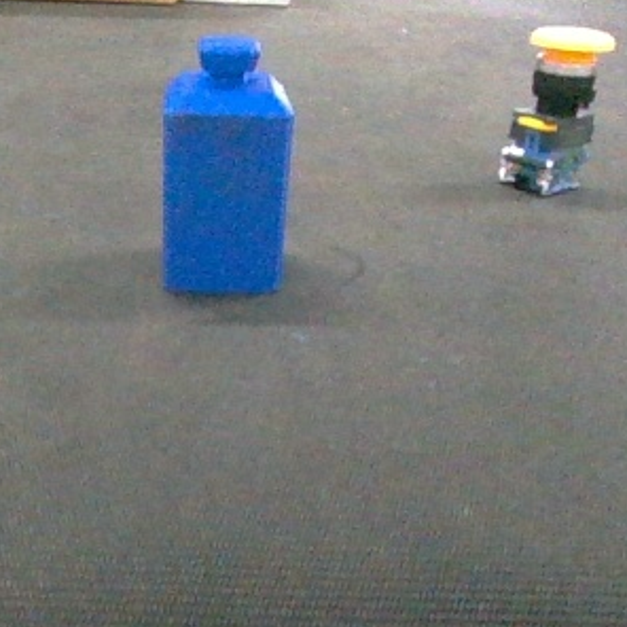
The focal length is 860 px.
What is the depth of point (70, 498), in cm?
23.4
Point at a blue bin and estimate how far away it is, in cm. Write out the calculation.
Pixel: (225, 113)
Endpoints: (228, 37), (228, 293)
Size in pixels = 293 − 37 = 256 px
Actual size ≈ 9.4 cm
Distance from the camera = focal length × actual size / size in pixels = 860 × 9.4 / 256 = 31.6 cm
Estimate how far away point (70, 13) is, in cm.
97.6
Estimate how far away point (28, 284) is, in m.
0.344
